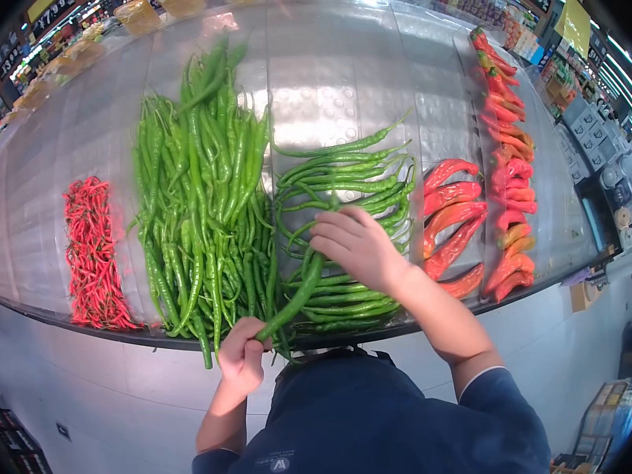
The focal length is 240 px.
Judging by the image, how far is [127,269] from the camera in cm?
47.5

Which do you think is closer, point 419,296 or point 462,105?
point 419,296

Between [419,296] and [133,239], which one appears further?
[133,239]

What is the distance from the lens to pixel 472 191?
494 millimetres

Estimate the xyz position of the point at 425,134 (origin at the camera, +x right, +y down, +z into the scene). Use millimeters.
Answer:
(258, -242, 493)

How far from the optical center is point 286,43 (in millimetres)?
418

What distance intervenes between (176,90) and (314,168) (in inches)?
14.58

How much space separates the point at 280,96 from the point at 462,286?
23.77 inches

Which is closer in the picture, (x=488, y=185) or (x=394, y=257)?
(x=394, y=257)

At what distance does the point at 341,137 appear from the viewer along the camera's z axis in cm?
48.0

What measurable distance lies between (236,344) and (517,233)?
28.48 inches

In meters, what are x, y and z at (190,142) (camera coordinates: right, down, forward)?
(-0.229, -0.174, 0.377)

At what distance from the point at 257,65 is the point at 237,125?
0.163 meters

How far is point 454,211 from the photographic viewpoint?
49.5cm

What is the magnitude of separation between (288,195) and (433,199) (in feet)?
1.049

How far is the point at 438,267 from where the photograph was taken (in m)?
0.474

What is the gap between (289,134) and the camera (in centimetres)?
46.1

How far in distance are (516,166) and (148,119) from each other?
941 millimetres

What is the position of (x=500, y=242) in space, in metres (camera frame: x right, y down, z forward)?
(0.459, 0.011, 0.475)

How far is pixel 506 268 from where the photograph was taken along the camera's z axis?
506mm

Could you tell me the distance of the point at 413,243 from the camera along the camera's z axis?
0.493 meters
